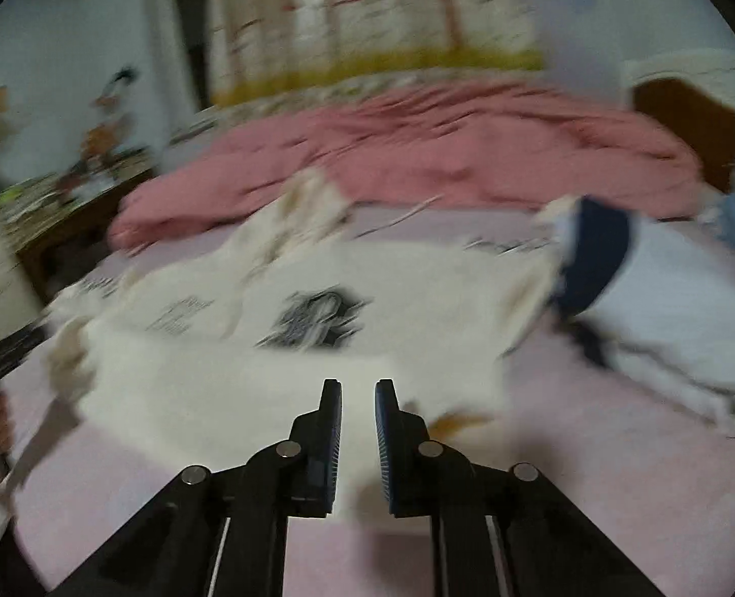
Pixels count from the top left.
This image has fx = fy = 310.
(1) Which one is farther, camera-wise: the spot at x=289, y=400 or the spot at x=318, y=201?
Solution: the spot at x=318, y=201
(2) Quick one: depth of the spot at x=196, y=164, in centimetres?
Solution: 67.4 centimetres
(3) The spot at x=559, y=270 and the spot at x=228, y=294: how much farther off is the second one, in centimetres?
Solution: 14.5 centimetres
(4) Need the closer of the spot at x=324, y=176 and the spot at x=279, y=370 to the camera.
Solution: the spot at x=279, y=370
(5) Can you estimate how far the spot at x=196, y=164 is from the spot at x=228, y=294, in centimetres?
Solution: 48.5 centimetres
